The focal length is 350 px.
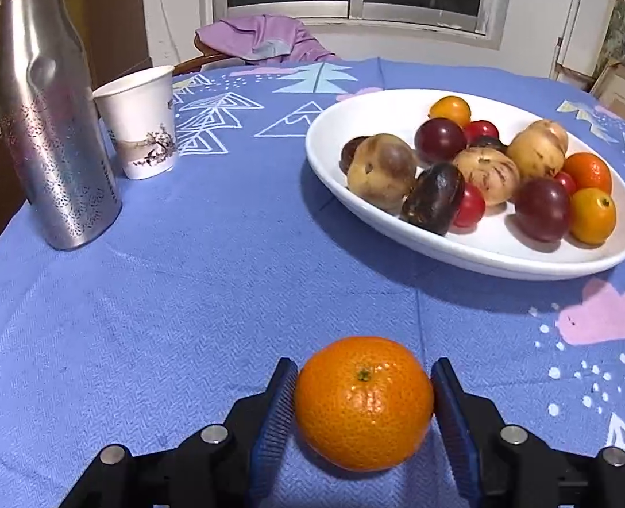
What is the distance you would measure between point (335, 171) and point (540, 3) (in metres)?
1.502

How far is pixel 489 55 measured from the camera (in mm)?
1153

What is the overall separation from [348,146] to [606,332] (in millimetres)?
205

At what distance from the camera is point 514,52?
1.127m

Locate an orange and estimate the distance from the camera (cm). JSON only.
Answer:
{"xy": [364, 403], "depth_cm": 9.5}

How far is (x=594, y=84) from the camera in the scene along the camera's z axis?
3.552 ft

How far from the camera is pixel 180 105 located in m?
0.393

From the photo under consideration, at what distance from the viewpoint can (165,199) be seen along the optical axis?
25.2cm

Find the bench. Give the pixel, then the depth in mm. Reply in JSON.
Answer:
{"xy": [196, 304], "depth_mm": 177}

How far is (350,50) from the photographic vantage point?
3.929 feet

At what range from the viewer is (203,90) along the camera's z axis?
0.438 metres

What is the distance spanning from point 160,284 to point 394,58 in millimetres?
1334

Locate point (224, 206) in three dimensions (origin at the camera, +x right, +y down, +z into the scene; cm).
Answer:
(-6.1, -3.3, 23.9)

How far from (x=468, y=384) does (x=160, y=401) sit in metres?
0.138

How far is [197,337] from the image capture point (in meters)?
0.162

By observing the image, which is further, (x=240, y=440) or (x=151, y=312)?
(x=151, y=312)

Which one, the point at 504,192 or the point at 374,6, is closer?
the point at 504,192

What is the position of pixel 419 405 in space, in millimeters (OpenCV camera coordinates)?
(32, 46, 98)

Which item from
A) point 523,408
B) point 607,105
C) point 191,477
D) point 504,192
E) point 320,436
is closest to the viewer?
point 191,477
